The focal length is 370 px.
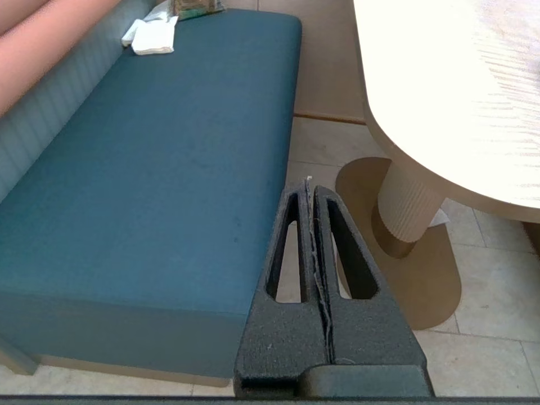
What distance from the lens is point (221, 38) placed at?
1197 millimetres

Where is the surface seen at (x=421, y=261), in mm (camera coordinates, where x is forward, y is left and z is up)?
(1163, -482, -188)

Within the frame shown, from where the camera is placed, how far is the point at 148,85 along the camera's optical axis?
98.7cm

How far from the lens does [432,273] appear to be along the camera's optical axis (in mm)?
1137

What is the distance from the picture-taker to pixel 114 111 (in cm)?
89.7

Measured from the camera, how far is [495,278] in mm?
1162

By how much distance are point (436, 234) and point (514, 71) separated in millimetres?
797

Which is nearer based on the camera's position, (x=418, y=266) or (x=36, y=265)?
(x=36, y=265)

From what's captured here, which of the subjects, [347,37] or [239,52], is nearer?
[239,52]

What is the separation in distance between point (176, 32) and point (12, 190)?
748mm

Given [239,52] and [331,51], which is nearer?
[239,52]

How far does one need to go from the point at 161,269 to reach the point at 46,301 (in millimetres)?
195

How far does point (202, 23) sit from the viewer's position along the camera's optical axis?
49.66 inches

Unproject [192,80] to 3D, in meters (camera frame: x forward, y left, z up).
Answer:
(1.011, 0.214, 0.335)

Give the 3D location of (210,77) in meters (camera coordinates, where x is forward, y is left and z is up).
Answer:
(1.030, 0.166, 0.349)

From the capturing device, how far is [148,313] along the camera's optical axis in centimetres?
59.8

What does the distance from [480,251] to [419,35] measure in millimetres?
908

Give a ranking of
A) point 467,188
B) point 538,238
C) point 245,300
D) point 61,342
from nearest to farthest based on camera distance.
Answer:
1. point 467,188
2. point 245,300
3. point 61,342
4. point 538,238

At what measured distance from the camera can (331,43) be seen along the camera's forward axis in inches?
58.16

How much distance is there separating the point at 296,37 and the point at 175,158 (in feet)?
2.40

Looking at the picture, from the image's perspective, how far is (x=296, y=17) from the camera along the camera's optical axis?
4.587 ft

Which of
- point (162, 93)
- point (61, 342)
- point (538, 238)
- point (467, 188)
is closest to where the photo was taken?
point (467, 188)

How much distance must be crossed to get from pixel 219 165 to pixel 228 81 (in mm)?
343
